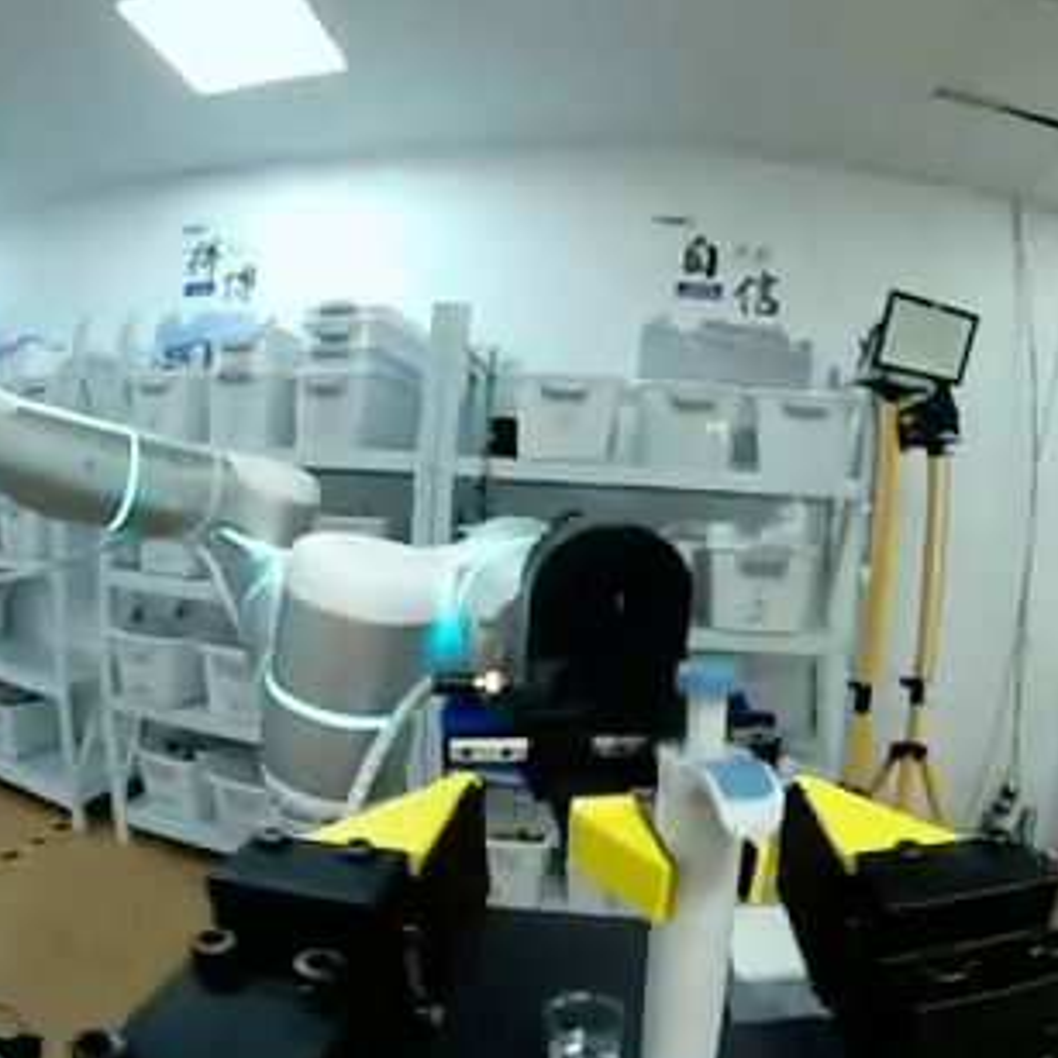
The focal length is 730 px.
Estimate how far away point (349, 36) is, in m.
1.73
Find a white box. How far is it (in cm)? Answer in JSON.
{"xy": [566, 408], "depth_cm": 189.9}
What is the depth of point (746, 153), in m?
2.47
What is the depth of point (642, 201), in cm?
247.3
